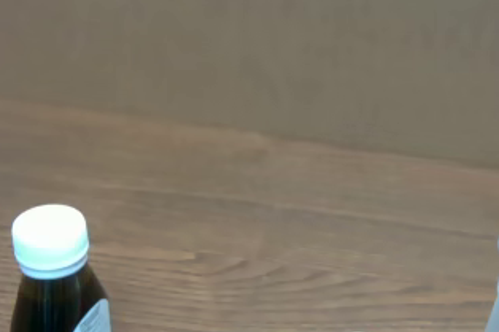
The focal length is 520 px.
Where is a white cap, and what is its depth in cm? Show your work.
Position in the image: (51, 229)
Endpoints: (45, 205), (55, 277)
Apparent span = sqrt((55 - 45)^2 + (277 - 205)^2) = 73 px
True span ≈ 3.2 cm
Distance = focal length * true span / apparent span = 520 * 3.2 / 73 = 22.8 cm
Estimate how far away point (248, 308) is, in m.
0.352
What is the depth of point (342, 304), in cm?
37.1
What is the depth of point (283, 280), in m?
0.385
